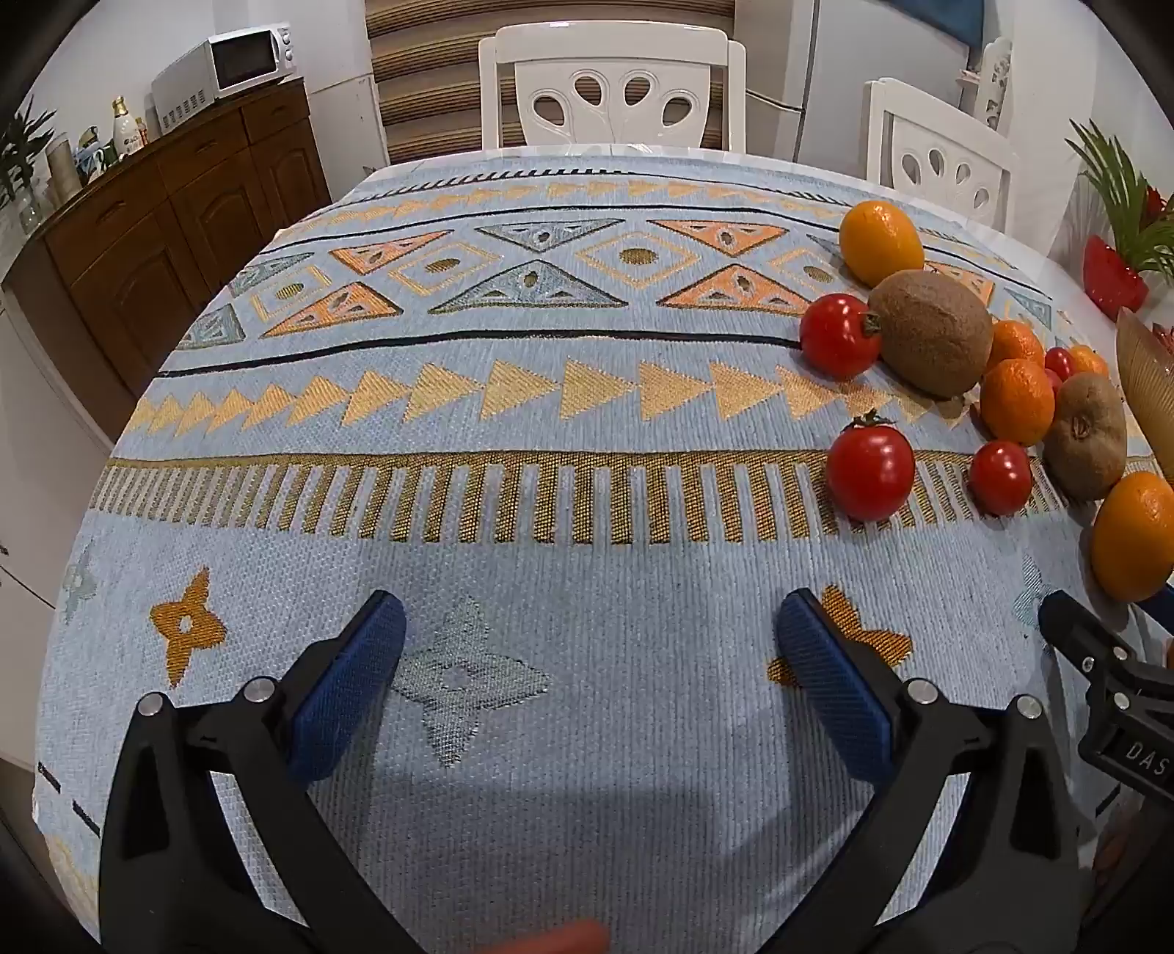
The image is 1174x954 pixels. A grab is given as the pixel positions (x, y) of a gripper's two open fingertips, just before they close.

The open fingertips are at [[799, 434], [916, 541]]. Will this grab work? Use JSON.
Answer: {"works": true}

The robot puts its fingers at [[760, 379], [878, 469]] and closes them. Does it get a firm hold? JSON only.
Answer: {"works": false, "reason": "finger_hits_object"}

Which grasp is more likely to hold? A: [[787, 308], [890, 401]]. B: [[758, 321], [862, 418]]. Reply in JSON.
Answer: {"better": "A", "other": "slips"}

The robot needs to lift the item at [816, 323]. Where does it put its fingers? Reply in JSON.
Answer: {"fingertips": [[780, 313], [885, 401]]}

